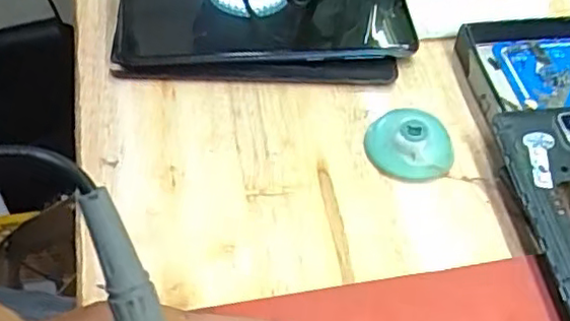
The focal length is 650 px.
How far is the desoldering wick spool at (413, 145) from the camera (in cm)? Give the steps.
Edge pixels: (363, 145), (452, 145)
Physical span ≈ 4.3 cm
Span in the image = 452 - 363 = 89 px
Depth = focal length × physical span / span in the image = 650 × 4.3 / 89 = 31.4 cm
